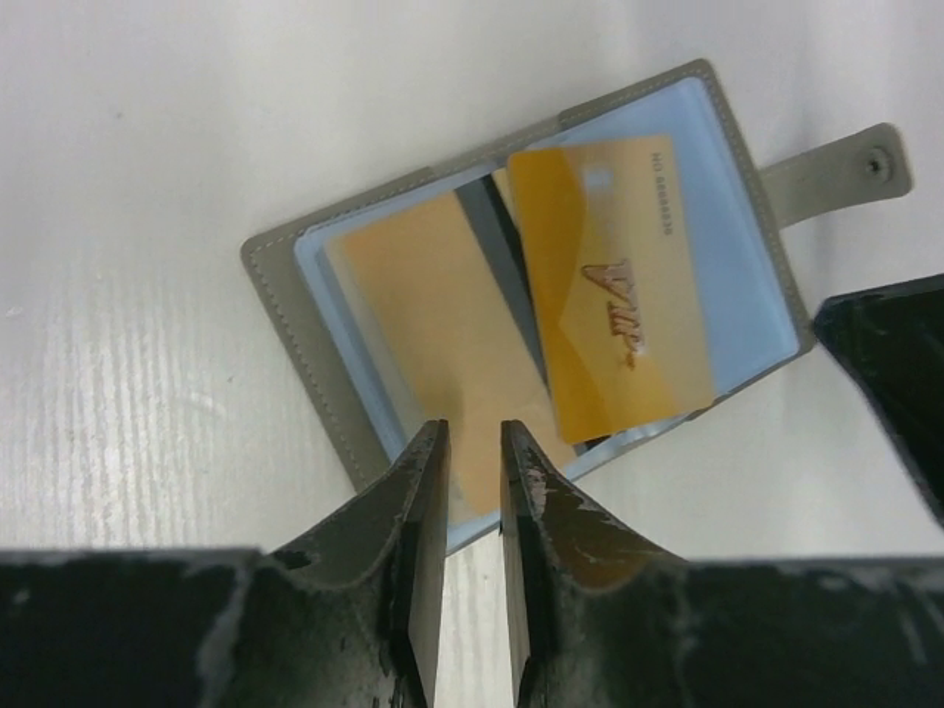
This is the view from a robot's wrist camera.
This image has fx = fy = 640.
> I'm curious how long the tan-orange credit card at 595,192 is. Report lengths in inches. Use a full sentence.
At full length, the tan-orange credit card at 595,192 measures close to 3.3 inches.
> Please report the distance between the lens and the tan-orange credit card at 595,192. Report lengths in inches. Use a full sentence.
Along the camera's viewing axis, the tan-orange credit card at 595,192 is 7.4 inches out.
